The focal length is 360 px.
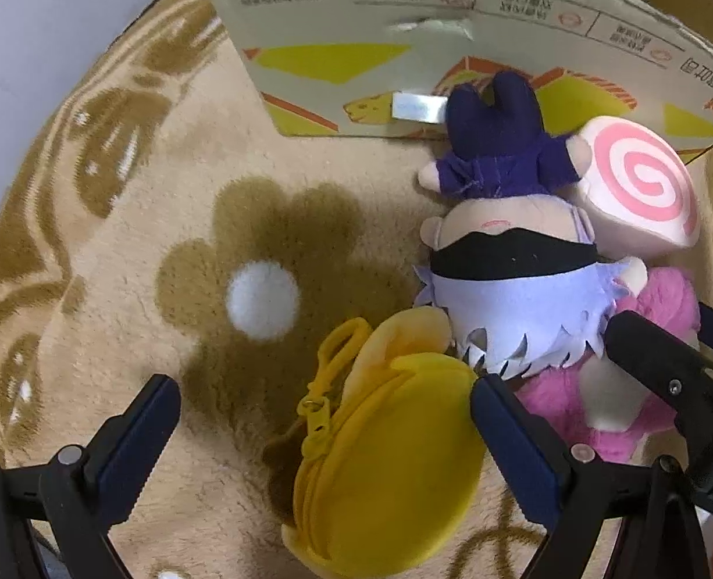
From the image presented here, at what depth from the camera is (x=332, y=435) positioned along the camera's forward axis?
92 mm

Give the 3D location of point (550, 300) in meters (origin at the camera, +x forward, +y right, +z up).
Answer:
(0.109, 0.066, -0.004)

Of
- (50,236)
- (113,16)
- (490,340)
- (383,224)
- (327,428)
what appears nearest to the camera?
(327,428)

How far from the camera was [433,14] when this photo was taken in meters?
0.084

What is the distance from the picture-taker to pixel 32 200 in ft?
0.610

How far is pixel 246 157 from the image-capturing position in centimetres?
17.2

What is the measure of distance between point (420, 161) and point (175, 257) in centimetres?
12.9

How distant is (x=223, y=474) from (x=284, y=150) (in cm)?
15.9

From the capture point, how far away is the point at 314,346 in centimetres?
14.9

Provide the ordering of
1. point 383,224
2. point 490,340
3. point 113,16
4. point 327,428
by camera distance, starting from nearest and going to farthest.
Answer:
1. point 327,428
2. point 490,340
3. point 383,224
4. point 113,16

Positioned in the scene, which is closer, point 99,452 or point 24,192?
point 99,452

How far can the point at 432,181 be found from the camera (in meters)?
0.140

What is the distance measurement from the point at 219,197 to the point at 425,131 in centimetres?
10.8

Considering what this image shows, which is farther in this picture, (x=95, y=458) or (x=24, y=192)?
(x=24, y=192)

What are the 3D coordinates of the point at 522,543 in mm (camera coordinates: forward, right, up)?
(128, 83, -123)

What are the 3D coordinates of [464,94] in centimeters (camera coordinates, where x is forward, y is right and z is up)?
(11.8, 4.3, 7.3)

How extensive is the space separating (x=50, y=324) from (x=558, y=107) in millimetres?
285

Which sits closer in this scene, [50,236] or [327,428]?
[327,428]

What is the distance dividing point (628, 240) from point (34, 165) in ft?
1.302

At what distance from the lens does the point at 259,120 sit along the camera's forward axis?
17.4 centimetres

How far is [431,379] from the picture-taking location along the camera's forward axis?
10.6 centimetres

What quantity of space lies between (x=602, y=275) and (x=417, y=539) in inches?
4.36

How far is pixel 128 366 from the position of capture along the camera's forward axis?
14.7 cm
